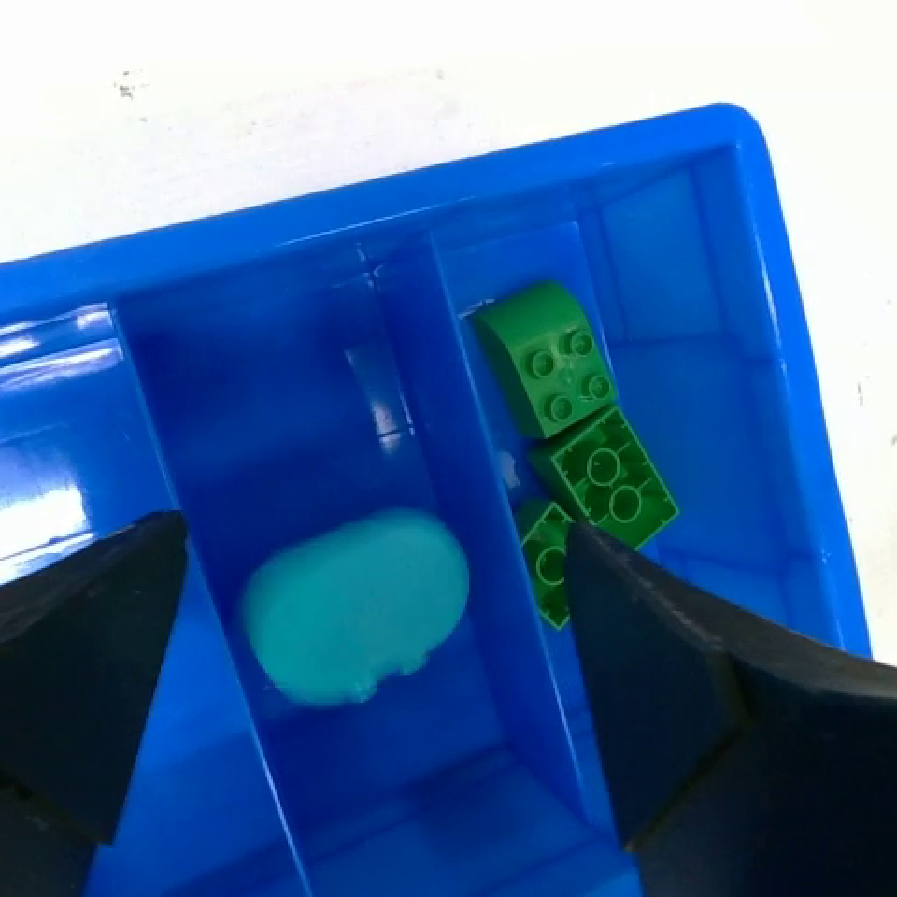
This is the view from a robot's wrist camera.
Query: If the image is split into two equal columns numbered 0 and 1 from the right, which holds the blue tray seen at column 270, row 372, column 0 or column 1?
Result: column 1
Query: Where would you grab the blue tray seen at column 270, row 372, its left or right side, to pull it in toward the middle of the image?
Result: right
